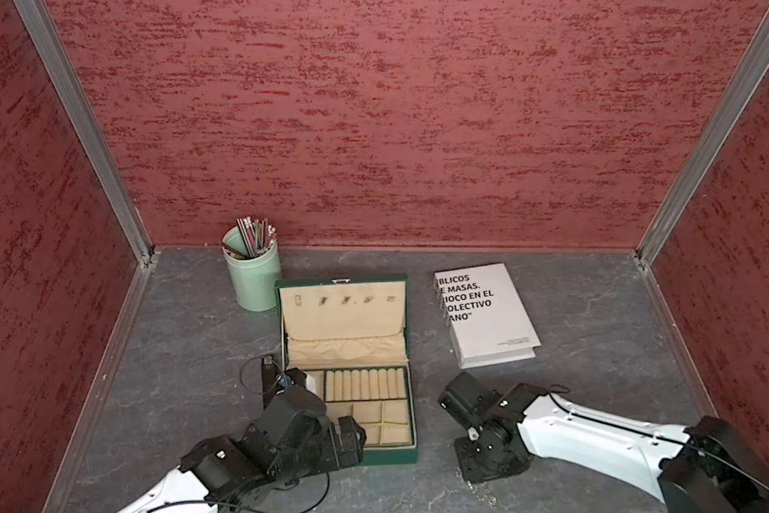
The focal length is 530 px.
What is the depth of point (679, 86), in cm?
95.8
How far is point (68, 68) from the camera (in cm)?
91.9
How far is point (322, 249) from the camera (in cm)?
126.2
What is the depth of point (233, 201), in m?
1.167
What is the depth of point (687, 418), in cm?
97.6
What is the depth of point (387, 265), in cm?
120.9
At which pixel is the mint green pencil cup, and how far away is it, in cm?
(256, 279), 103.2 cm
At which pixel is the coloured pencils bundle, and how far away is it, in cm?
(257, 236), 106.1 cm
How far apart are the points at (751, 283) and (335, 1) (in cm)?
86.4
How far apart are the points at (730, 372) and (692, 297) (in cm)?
18.1
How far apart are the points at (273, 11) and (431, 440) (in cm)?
77.1
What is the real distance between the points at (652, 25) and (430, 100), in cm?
38.1
